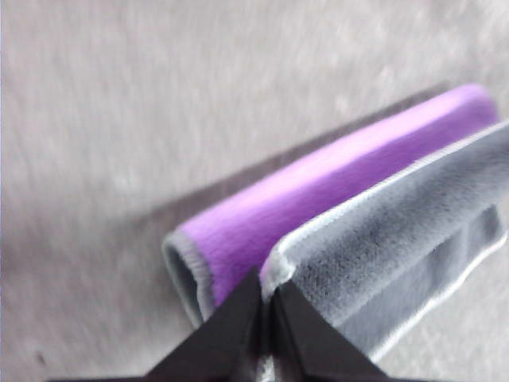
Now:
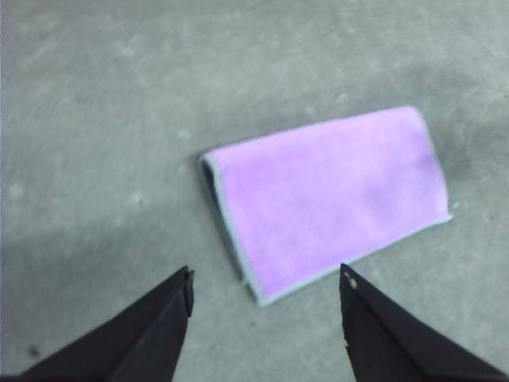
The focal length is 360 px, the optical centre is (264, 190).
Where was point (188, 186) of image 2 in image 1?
[141, 295]
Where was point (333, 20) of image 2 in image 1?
out of view
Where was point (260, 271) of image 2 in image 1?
out of view
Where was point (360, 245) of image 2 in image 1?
[421, 331]
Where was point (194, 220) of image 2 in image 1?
hidden
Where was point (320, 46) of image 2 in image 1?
out of view
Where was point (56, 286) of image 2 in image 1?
out of view
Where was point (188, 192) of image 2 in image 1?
[142, 308]
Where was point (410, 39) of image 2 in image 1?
out of view
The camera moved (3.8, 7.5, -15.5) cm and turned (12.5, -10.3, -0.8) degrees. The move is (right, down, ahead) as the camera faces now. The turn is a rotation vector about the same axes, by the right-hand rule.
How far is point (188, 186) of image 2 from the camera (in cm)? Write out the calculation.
In image 1: (141, 295)
Lens distortion: small
With the camera's turn undone = (141, 295) rotated by (-12.5, 10.3, 0.8) degrees = (200, 379)
Disparity in y = 379 − 186 = 193 px
Pixels from centre = 379 − 190 = 189 px
Depth = (focal length × move down − pixels from centre × move ahead) ÷ disparity = (360 × 7.5 − 189 × (-15.5)) ÷ 193 = (2700 − (-2929.5)) ÷ 193 = 5629.5 ÷ 193 = 29.2 cm
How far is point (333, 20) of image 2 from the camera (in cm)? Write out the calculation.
In image 1: out of view, so can't triangulate
Depth ≈ 41.5 cm
